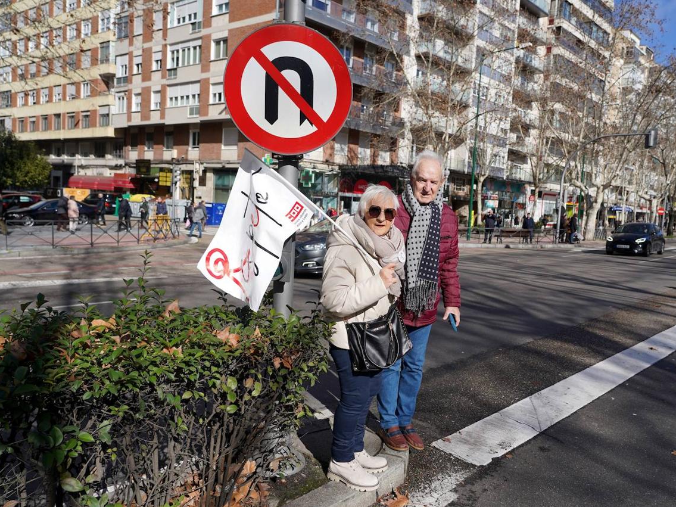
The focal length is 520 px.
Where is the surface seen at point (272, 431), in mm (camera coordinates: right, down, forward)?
(-305, 828, 2409)

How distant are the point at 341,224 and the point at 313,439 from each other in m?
1.49

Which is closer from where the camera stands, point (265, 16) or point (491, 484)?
point (491, 484)

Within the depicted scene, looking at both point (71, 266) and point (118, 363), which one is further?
point (71, 266)

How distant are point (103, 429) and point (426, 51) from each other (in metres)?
34.1

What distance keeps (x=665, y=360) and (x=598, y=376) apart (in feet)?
4.30

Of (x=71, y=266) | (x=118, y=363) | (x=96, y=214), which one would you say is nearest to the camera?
(x=118, y=363)

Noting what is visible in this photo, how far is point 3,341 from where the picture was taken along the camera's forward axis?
1759 mm

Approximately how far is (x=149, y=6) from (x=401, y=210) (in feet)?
39.4

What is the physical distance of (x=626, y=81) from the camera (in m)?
37.2

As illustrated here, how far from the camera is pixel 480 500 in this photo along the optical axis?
298 centimetres

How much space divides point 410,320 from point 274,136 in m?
1.44

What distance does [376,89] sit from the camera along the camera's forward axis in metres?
31.6

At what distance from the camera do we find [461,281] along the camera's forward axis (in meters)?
11.7

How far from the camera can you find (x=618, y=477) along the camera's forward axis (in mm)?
3307

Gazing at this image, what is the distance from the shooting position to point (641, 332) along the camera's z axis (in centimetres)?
723

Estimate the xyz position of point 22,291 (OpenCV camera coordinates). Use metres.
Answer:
(-5.56, 0.67, 9.17)

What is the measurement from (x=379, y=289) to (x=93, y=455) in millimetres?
1366

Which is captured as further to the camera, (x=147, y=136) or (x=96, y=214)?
(x=147, y=136)

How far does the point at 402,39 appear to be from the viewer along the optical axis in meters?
32.2

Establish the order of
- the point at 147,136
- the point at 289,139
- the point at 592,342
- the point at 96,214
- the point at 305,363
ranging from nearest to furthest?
the point at 305,363 < the point at 289,139 < the point at 592,342 < the point at 96,214 < the point at 147,136

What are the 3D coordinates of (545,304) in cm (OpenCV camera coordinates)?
(371, 92, 922)

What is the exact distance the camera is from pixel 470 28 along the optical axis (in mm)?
33873
